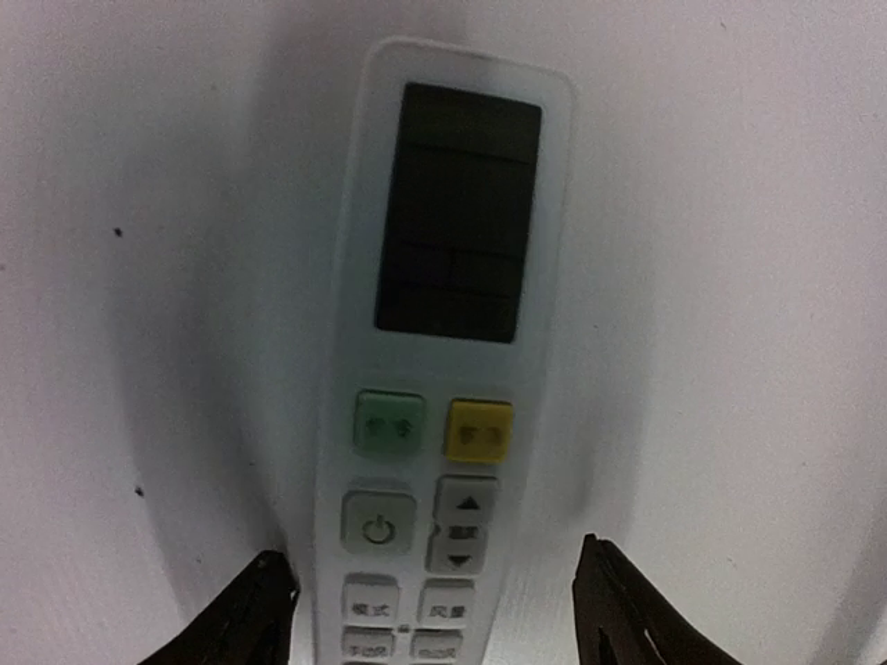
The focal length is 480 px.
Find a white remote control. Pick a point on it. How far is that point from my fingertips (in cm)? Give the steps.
Where the fingertips would meet: pixel (430, 576), depth ≈ 9.3 cm
White remote control: pixel (451, 232), depth ≈ 8.0 cm
Ahead = object depth - fingertip depth = 8.0 - 9.3 = -1.3 cm
Right of the fingertips ≈ 0.4 cm
Down from the fingertips ≈ -6.9 cm
Total distance = √(ahead² + right² + down²) = √((-1.3)² + 0.4² + (-6.9)²) = 7.0 cm
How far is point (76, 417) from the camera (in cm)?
8.4
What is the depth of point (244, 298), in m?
0.085
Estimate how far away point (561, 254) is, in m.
0.091
